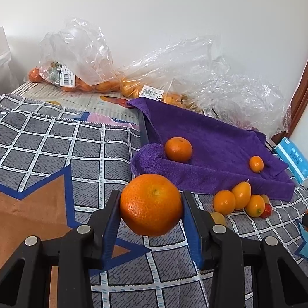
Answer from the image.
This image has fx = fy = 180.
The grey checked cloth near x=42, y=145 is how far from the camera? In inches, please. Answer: 8.1 inches
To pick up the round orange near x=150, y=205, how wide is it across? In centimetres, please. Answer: 3.8 centimetres
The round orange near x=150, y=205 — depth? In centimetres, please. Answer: 9.7 centimetres
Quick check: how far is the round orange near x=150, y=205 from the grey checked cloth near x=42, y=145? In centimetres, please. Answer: 18.1 centimetres
